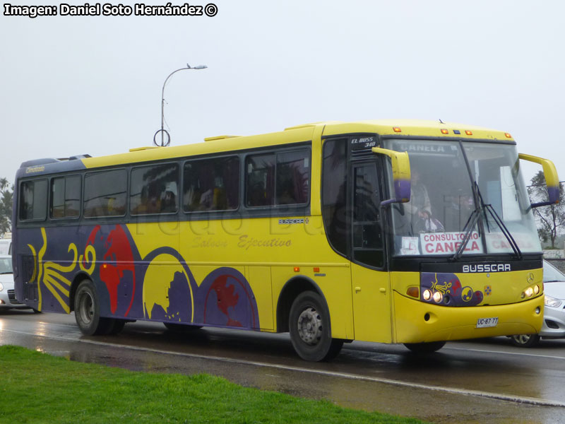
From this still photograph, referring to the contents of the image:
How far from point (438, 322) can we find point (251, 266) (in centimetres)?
363

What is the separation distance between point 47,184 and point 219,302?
21.0ft

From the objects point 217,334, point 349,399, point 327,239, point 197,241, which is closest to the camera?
point 349,399

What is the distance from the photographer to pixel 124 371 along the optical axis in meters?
10.8

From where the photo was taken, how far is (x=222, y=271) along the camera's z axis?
14148 mm

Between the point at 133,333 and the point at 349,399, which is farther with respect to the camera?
the point at 133,333

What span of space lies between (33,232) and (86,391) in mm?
10495

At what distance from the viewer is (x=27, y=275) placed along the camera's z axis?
19188mm

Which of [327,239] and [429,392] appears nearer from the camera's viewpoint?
[429,392]

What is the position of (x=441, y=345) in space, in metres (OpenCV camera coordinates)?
(2.51, 2.11, 13.52)

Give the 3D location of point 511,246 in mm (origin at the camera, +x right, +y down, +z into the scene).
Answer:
(3091, 472, 11516)

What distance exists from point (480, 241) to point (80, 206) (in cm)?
924

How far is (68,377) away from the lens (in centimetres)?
1023

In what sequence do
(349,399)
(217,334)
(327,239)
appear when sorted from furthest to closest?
(217,334) > (327,239) > (349,399)

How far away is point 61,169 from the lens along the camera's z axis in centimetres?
1831

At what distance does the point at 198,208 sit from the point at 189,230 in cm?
46

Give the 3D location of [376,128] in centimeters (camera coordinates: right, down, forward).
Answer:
(128, -113, 1157)

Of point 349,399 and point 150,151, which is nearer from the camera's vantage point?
point 349,399

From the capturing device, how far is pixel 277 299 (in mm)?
13008

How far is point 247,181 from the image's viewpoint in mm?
13617

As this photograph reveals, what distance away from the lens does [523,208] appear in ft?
39.2

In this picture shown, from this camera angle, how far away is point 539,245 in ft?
39.2

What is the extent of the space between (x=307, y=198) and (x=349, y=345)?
3881 millimetres
